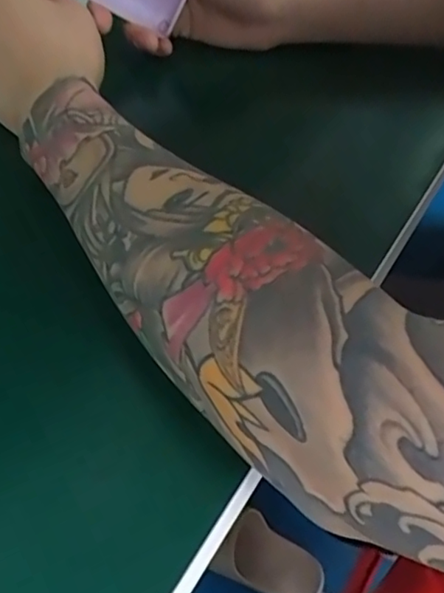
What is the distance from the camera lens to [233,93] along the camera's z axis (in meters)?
0.429

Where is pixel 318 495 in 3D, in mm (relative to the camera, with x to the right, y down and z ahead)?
(30, 61, 180)

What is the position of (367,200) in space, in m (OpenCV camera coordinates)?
(0.140, -0.092, 0.565)

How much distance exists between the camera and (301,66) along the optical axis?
440 millimetres

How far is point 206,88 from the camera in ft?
1.402

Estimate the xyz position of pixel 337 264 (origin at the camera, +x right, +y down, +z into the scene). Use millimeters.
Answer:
(39, -11, 197)

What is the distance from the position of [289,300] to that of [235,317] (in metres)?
0.018

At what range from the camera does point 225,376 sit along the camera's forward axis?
18.8 cm

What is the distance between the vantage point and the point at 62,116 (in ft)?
0.926

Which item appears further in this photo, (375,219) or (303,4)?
(375,219)

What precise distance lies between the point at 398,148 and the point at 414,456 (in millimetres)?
449

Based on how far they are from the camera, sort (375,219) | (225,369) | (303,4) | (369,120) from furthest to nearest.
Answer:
(375,219)
(369,120)
(303,4)
(225,369)

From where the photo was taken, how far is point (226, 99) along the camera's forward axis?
43.1 cm

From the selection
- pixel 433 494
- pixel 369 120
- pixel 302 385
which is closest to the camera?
pixel 433 494

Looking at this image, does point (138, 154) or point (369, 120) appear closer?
point (138, 154)

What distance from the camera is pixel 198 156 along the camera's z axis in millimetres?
438

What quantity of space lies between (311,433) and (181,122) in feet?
1.034

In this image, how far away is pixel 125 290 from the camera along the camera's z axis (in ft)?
0.748

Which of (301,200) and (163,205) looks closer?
(163,205)

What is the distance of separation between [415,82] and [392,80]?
0.027 metres

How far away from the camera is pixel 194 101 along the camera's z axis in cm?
43.0

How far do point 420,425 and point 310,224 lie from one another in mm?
420

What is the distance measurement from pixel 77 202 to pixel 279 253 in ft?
0.362
